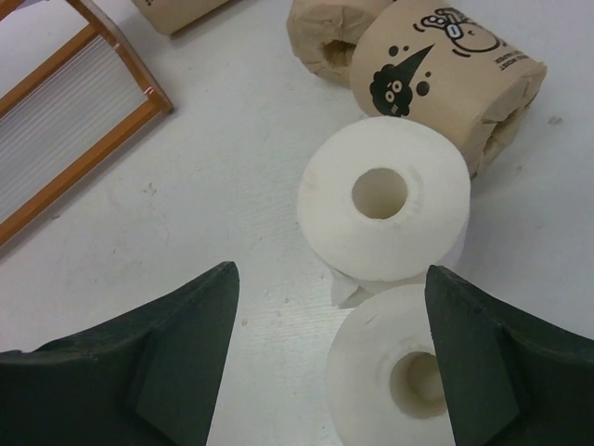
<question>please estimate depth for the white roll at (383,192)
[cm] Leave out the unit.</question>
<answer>26.7</answer>
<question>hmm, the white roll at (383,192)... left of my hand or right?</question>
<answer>right</answer>
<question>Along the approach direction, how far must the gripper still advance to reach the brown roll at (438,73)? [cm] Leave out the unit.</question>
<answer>16.5</answer>
